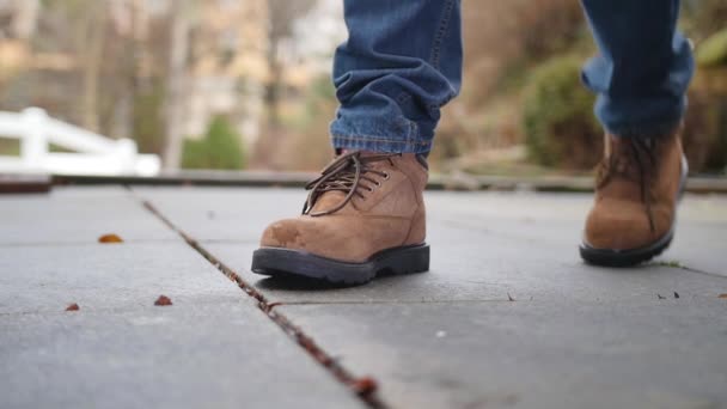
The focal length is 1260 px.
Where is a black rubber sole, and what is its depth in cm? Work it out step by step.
Position in the image: (340, 267)
Endpoints: (251, 267), (428, 263)
Apparent size = √((428 - 251)² + (267 - 263)²) = 177 px
Actual size ≈ 24.1 cm
Depth = focal length · actual size / apparent size = 1260 · 24.1 / 177 = 171.6 cm
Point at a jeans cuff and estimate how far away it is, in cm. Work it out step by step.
Position in the image: (382, 135)
Endpoints: (330, 132), (432, 138)
Apparent size = √((432 - 330)² + (138 - 132)²) = 102 px
Actual size ≈ 15.0 cm
Depth = focal length · actual size / apparent size = 1260 · 15.0 / 102 = 185.3 cm
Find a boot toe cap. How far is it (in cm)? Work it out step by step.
Position in the image: (618, 230)
Endpoints: (586, 229), (658, 237)
Apparent size = √((658 - 586)² + (237 - 229)²) = 72 px
Actual size ≈ 11.6 cm
Depth = focal length · actual size / apparent size = 1260 · 11.6 / 72 = 203.0 cm
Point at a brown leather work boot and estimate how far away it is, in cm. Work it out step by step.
Position in the image: (354, 223)
Endpoints: (255, 272), (426, 183)
Apparent size = √((426 - 255)² + (272 - 183)²) = 193 px
Actual size ≈ 27.8 cm
Depth = focal length · actual size / apparent size = 1260 · 27.8 / 193 = 181.5 cm
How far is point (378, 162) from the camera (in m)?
1.86
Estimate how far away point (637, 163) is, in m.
2.12
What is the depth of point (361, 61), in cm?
189.6
